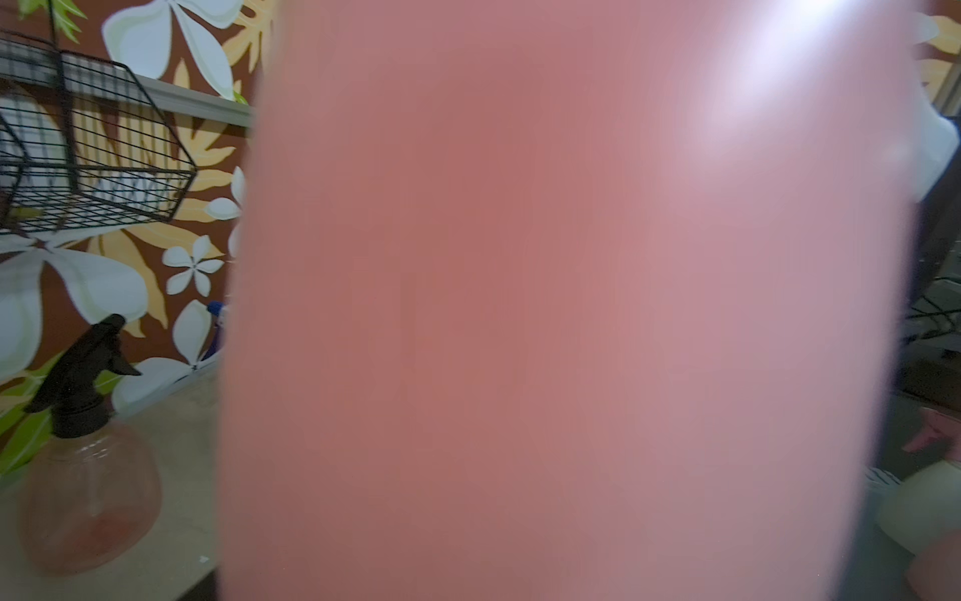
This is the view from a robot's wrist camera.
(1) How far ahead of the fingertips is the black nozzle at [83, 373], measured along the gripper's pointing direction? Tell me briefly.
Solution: 157 millimeters more.
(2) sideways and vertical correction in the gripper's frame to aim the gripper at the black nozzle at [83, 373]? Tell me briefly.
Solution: Move 324 millimeters to the left and 88 millimeters down.
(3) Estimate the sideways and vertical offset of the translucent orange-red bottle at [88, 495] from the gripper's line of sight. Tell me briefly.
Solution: Shift 330 millimeters to the left and 179 millimeters down.
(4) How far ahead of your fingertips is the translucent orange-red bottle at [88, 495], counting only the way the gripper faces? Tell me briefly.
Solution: Roughly 120 millimeters ahead of the tips.
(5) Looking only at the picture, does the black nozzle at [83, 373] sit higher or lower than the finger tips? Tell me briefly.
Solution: In the picture, the black nozzle at [83, 373] appears higher than the finger tips.
